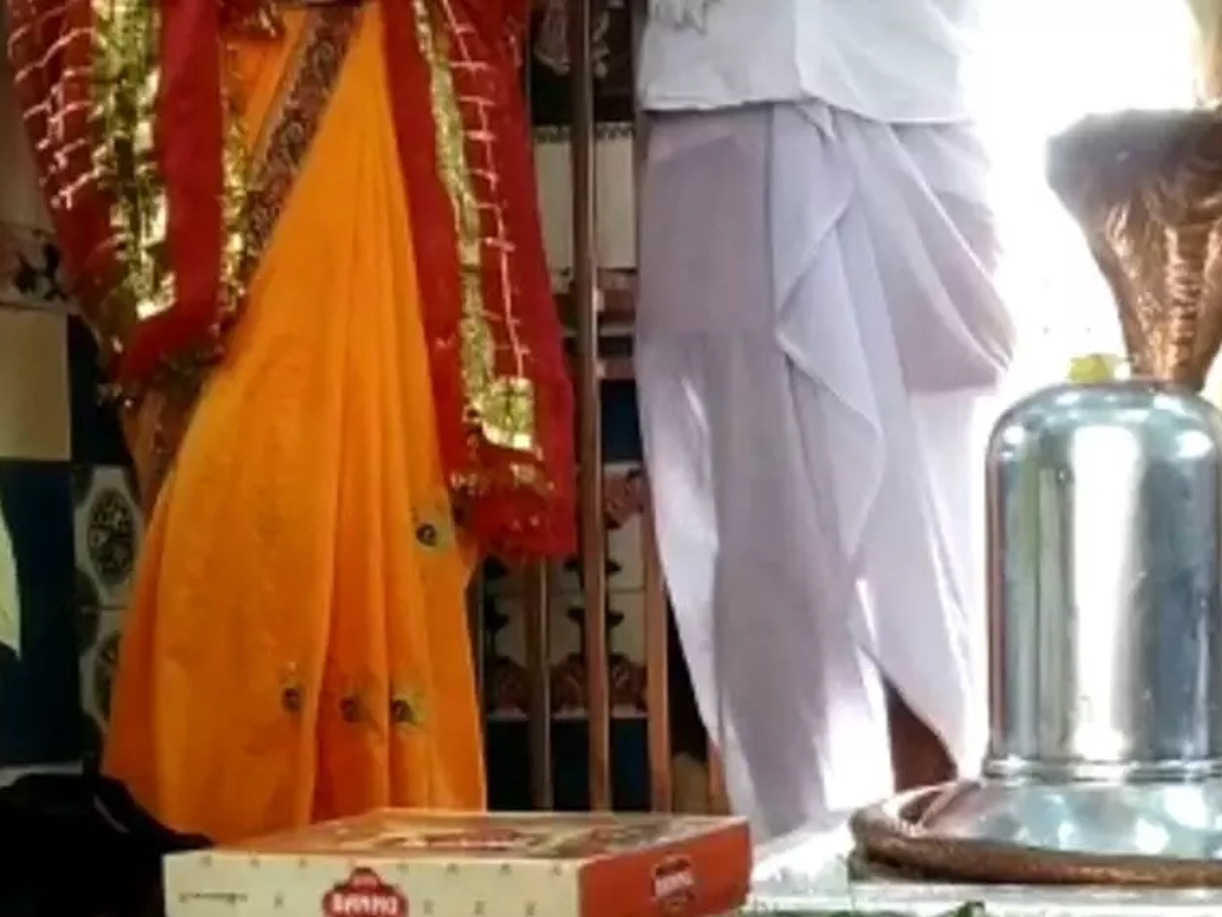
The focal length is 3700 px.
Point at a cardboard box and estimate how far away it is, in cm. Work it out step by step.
Pixel: (460, 885)
Edge pixels: (167, 899), (747, 875)
Span in the image = sqrt((747 - 167)**2 + (899 - 875)**2) = 580 px
True span ~ 33.7 cm
Depth = focal length * true span / span in the image = 3700 * 33.7 / 580 = 215.0 cm
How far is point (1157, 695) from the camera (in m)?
2.747
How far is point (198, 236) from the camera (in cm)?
310.8
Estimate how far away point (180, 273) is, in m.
3.098
